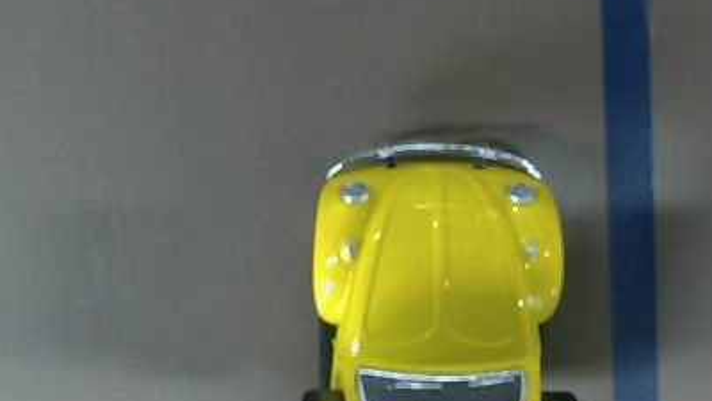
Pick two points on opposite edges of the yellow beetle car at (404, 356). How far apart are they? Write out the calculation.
True size ≈ 3.6 cm
Endpoints: (331, 356), (540, 356)
Size in pixels = 540 - 331 = 209 px
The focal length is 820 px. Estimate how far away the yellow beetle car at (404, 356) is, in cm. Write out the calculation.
Distance from the camera = focal length · true size / size in pixels = 820 · 3.6 / 209 = 14.1 cm
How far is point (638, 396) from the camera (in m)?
0.186
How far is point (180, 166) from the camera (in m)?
0.177
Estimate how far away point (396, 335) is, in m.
0.142
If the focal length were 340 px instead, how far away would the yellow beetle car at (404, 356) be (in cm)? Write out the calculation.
Distance from the camera = focal length · true size / size in pixels = 340 · 3.6 / 209 = 5.9 cm
